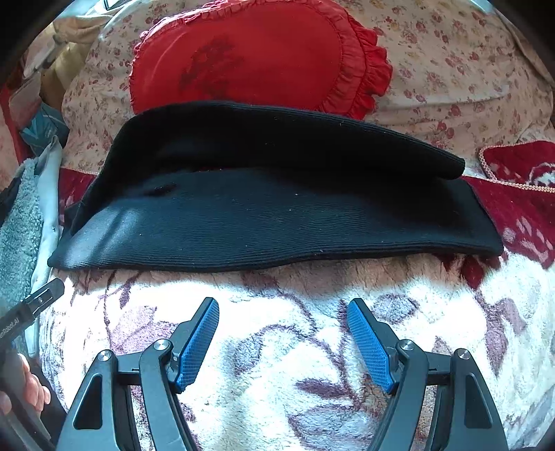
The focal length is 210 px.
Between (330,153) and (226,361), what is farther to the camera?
(330,153)

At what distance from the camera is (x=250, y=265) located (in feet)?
0.469

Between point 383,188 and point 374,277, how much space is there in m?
0.083

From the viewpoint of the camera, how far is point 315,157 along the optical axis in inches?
7.14

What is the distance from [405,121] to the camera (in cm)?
27.4

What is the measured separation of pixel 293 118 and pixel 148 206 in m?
0.174

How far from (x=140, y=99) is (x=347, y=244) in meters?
0.375

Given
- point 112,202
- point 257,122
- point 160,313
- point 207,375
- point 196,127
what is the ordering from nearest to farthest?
1. point 207,375
2. point 160,313
3. point 257,122
4. point 196,127
5. point 112,202

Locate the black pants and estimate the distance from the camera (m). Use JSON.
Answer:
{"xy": [271, 211], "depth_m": 0.166}

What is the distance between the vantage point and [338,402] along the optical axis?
95 mm

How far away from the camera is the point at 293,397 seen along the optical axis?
102 millimetres

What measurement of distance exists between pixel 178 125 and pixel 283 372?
26.5cm

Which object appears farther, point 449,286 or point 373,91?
point 373,91

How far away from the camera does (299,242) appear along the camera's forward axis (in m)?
0.141

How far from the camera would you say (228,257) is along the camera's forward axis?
14.8cm

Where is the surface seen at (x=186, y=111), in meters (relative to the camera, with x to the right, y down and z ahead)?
(-0.105, -0.152, 0.192)

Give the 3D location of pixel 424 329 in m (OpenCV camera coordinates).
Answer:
(0.093, 0.053, 0.105)

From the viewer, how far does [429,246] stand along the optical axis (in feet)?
0.403
